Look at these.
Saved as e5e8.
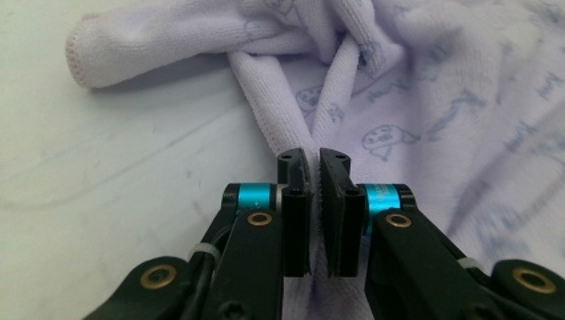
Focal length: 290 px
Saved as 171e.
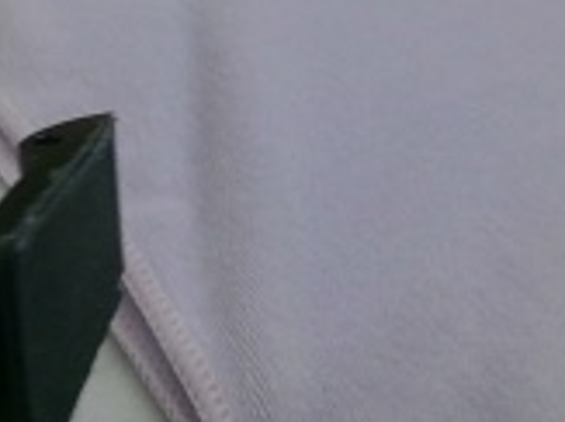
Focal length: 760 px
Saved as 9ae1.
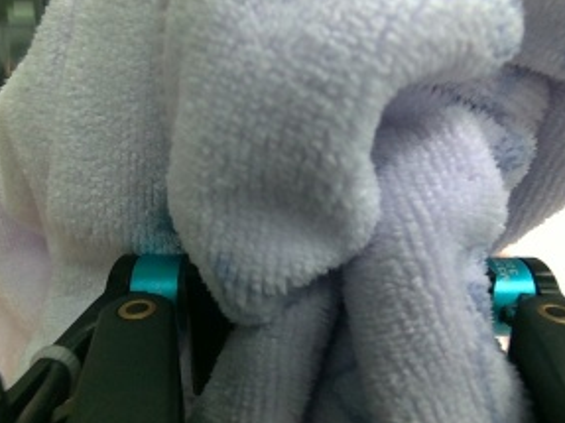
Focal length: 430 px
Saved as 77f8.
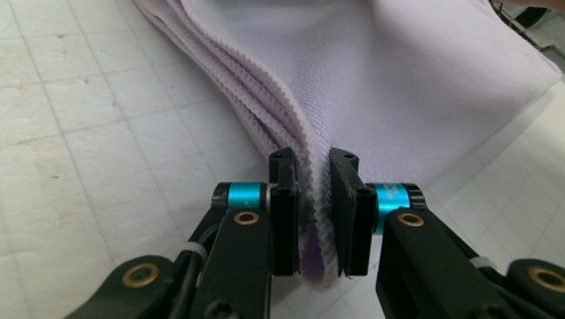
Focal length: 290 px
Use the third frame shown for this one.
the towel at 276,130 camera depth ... 2.4 in
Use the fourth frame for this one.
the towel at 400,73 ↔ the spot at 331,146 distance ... 4.8 in
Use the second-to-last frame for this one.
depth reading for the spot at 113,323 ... 2.8 in
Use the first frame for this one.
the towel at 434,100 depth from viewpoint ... 5.6 in
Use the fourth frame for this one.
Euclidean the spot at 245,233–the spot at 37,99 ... 3.7 in
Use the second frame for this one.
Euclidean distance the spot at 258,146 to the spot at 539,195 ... 3.5 in
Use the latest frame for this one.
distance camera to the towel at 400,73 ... 7.9 in
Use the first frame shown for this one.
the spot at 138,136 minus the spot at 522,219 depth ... 1.0 in
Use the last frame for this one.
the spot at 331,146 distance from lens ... 4.4 in
